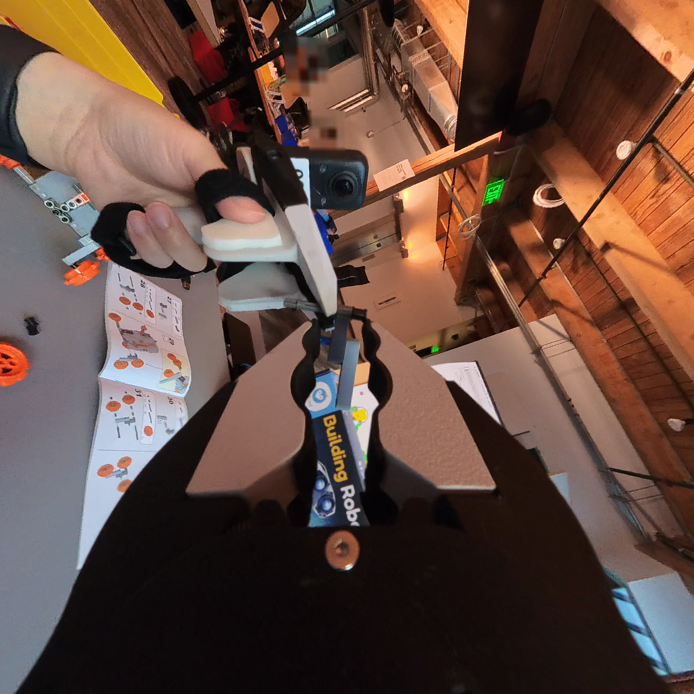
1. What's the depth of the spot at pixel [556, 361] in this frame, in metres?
About 4.253 m.
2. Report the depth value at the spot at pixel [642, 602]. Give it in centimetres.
About 294.7 cm.
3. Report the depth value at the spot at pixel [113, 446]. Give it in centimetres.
About 32.0 cm.
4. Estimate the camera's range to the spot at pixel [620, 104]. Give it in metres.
About 2.430 m.
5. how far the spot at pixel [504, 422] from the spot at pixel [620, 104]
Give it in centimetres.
About 349.7 cm.
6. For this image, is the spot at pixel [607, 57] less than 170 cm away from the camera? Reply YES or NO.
NO.
